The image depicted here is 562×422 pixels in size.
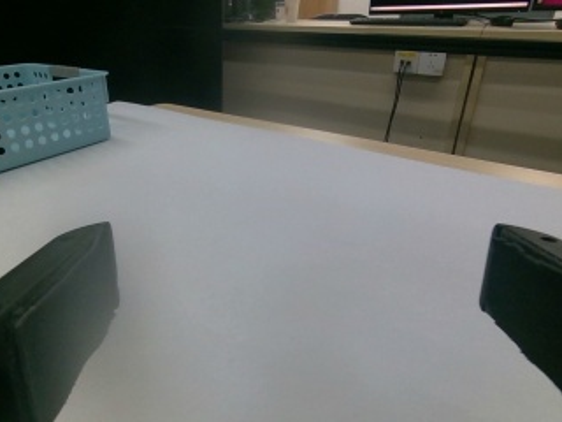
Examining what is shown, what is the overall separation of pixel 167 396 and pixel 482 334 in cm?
16.5

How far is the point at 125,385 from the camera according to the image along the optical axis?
0.580 ft

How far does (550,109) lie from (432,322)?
4.488 feet

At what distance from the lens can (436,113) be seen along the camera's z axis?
1425 millimetres

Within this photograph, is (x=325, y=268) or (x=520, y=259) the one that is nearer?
(x=520, y=259)

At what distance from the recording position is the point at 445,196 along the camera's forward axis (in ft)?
1.154

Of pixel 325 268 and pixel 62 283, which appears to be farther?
pixel 325 268

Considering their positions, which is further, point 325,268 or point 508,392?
point 325,268

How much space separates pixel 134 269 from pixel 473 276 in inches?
8.80

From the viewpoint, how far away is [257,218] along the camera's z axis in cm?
31.4

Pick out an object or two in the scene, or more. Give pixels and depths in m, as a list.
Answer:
- socket [415, 60]: 1.352 m

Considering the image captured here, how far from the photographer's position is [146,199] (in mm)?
344

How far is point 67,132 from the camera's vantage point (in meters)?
0.440

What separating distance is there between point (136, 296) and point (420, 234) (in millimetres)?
208

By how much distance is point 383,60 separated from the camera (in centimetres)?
141.7

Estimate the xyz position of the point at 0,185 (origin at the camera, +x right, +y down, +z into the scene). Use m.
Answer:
(-0.280, -0.025, 0.364)

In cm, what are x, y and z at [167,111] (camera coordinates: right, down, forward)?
(-18.2, -15.9, 60.2)

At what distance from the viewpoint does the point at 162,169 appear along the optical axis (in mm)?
403
